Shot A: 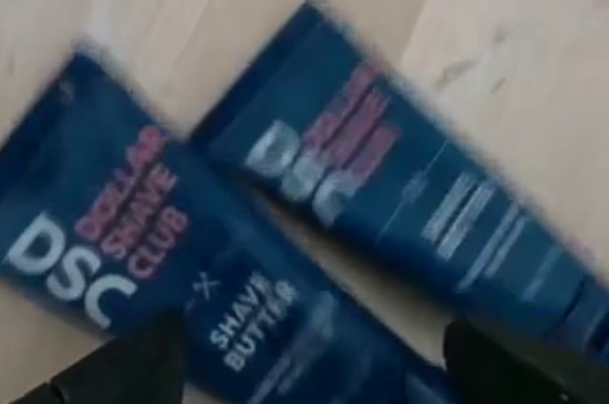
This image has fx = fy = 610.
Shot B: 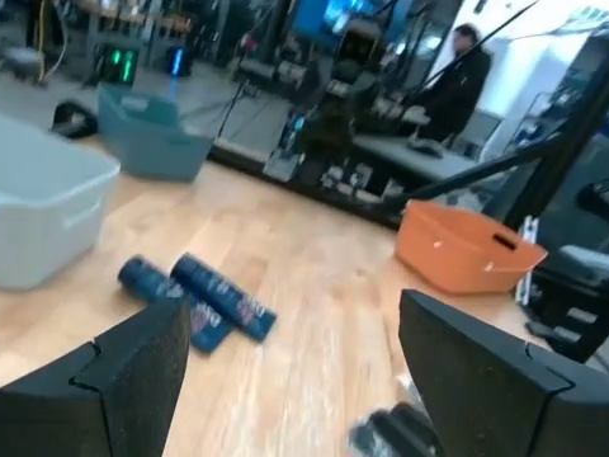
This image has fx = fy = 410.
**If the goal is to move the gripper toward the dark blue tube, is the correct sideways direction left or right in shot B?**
Left.

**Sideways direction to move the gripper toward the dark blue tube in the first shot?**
Left.

